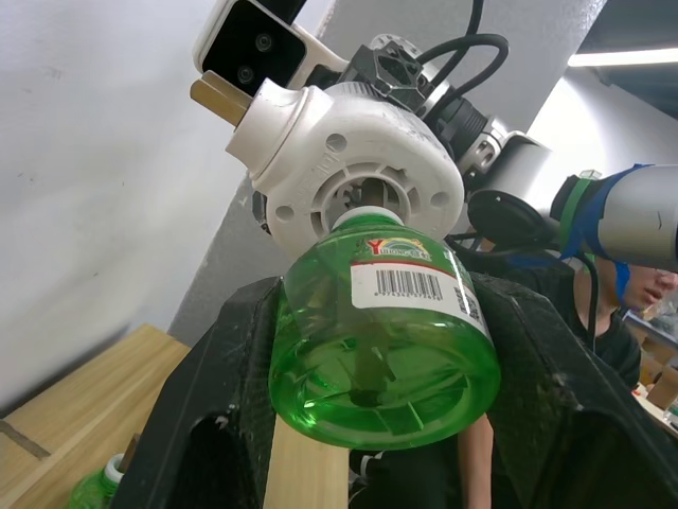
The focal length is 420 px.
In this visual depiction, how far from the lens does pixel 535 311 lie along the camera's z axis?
0.07 meters

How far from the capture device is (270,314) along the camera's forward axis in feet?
0.26

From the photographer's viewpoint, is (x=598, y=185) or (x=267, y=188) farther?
(x=598, y=185)

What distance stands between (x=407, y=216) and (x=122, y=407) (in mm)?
378

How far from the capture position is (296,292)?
0.08m

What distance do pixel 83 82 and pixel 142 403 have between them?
0.29 m

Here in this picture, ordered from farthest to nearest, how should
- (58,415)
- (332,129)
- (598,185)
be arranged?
(58,415) > (598,185) > (332,129)

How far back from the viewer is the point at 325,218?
0.411ft

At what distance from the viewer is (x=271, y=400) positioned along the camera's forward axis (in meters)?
0.08

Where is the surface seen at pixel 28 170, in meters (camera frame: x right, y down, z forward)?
(-0.220, -0.058, 0.291)

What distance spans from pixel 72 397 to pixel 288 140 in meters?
0.38

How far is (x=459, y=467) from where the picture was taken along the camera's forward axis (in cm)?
89.3

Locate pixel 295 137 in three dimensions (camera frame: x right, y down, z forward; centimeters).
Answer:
(-1.2, -3.1, 11.2)

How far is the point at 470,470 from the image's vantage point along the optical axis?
0.88 metres

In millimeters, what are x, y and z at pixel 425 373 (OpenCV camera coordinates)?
(15, 22, 76)

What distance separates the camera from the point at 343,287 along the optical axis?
7.4 centimetres

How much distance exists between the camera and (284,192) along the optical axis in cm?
12.0

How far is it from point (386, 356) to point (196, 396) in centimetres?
3.1

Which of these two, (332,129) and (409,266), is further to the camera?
(332,129)

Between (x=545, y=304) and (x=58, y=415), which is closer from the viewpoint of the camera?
(x=545, y=304)

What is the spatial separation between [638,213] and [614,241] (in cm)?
1.9

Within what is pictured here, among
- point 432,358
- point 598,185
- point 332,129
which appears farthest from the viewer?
point 598,185

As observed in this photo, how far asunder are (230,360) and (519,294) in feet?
0.18
